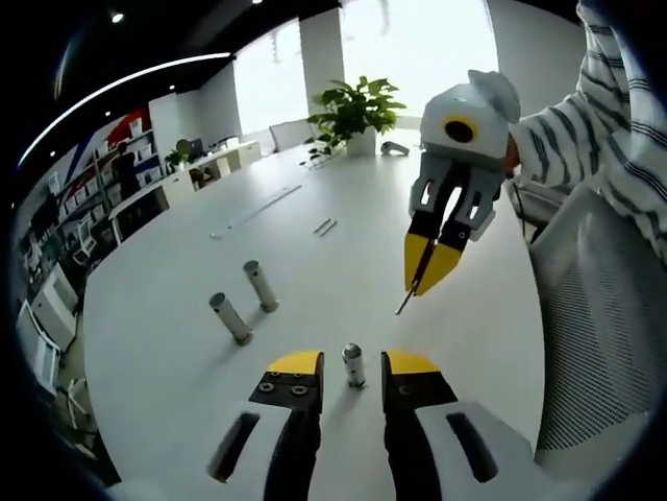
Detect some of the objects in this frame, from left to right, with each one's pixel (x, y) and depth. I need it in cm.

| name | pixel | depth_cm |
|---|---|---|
| green potted plant | [174, 159] | 201.2 |
| white desk | [176, 188] | 190.0 |
| white desk | [241, 156] | 255.7 |
| metal cylinder | [242, 334] | 20.6 |
| metal cylinder | [252, 269] | 21.4 |
| white desk | [269, 261] | 32.8 |
| gray mesh chair | [291, 134] | 152.0 |
| green potted plant | [352, 117] | 73.4 |
| metal cylinder | [359, 366] | 14.3 |

